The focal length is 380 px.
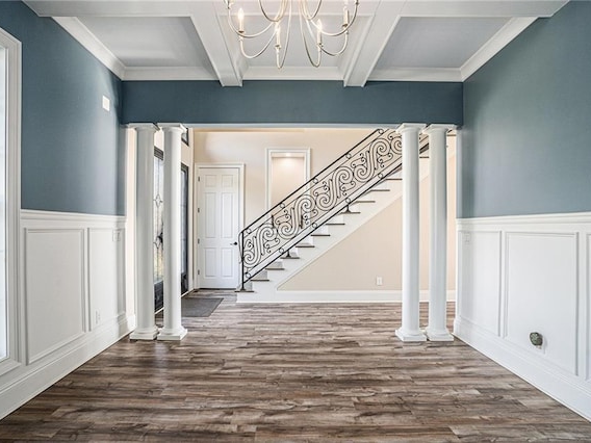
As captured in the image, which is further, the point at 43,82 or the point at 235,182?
the point at 235,182

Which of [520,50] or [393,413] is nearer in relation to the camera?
[393,413]

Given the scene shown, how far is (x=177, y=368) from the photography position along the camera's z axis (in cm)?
325

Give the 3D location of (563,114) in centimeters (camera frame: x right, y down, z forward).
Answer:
(189, -75, 267)

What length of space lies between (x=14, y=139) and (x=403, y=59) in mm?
3386

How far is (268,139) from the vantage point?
7432 millimetres

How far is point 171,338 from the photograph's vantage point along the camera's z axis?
4.03 metres

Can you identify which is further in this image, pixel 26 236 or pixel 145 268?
pixel 145 268

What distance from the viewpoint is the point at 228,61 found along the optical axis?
3.50 metres

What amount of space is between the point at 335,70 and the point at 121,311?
3.50 metres

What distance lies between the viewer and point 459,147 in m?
4.22

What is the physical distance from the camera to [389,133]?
6.77 meters

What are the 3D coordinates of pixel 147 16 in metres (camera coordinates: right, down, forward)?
(-1.09, -1.51, 2.76)

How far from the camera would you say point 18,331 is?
2549 mm

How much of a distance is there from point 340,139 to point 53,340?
5.89m

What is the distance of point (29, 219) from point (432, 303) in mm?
3786

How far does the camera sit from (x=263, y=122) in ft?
13.5

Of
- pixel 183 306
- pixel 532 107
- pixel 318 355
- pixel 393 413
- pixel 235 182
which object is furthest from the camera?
pixel 235 182

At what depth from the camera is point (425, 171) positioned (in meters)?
6.24

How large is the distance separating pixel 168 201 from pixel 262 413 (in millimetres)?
2478

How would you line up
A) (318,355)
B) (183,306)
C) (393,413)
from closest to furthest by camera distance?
(393,413) → (318,355) → (183,306)

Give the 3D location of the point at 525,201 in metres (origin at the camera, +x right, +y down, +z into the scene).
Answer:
(1.88, -0.17, 3.08)

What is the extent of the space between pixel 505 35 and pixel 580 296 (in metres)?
2.24
